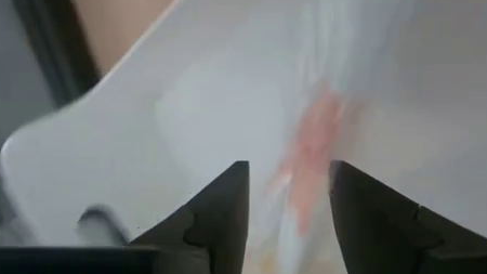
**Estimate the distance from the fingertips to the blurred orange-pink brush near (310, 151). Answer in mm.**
49 millimetres

